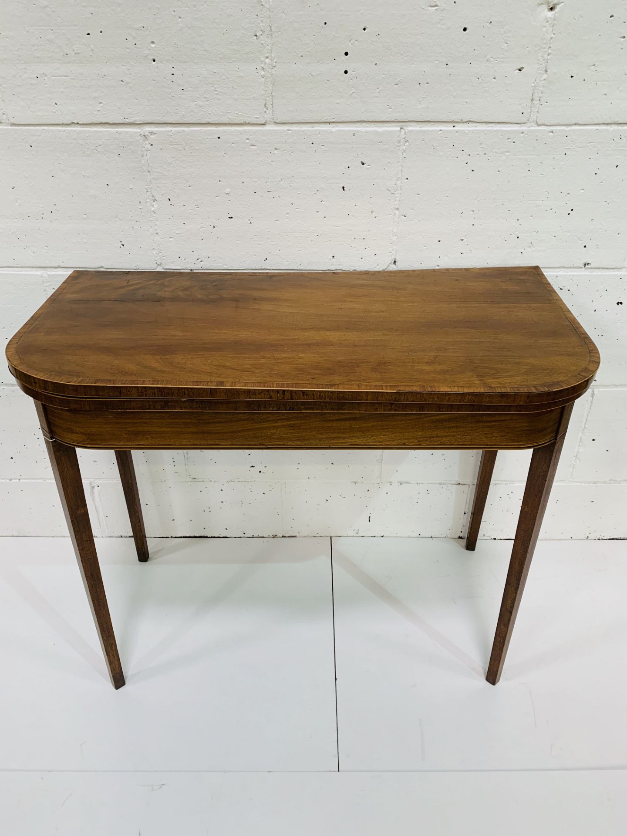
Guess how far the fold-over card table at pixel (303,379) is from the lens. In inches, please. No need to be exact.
54 inches from the camera.
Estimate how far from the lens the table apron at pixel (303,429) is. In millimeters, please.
Around 1425 millimeters.
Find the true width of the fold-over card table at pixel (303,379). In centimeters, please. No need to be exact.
Close to 92 centimeters.
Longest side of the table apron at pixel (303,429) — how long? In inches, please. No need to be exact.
Around 32 inches long.
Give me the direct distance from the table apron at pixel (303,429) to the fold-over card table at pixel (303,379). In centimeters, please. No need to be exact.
The distance is about 10 centimeters.
